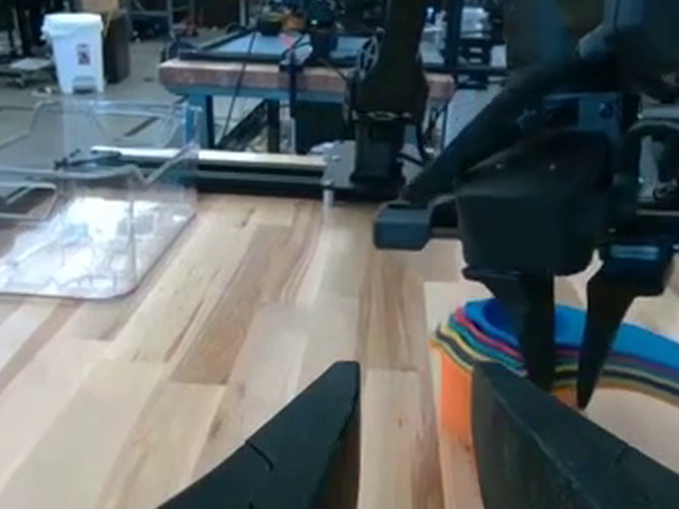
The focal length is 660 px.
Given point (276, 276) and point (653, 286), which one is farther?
point (276, 276)

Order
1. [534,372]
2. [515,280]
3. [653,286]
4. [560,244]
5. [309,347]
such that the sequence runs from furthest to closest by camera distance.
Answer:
1. [309,347]
2. [534,372]
3. [515,280]
4. [653,286]
5. [560,244]

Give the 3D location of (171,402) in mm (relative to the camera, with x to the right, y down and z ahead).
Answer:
(-102, 90, 401)

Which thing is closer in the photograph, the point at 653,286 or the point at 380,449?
the point at 653,286

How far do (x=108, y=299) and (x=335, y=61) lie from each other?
1.412 meters

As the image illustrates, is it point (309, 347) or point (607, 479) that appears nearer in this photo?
point (607, 479)

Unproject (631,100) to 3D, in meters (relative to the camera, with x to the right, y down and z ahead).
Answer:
(0.117, -0.062, 0.260)

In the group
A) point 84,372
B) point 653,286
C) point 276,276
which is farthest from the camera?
point 276,276

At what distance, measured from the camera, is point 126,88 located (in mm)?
4899

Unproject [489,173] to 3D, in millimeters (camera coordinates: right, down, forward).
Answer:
(58, -31, 253)

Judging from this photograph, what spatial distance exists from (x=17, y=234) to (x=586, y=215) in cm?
43.1

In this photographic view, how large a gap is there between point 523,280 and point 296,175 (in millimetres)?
530

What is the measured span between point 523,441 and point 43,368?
1.358ft

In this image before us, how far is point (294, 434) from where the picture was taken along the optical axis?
7.6cm

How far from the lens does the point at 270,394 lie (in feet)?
1.346

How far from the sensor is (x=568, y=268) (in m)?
0.232

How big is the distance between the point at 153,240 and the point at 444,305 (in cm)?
25.9

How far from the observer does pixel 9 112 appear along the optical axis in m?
4.211

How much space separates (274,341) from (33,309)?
188mm

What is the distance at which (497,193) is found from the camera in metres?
0.236

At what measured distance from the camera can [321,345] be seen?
46.7cm

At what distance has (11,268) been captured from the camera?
0.516 m

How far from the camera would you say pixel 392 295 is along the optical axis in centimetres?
54.6
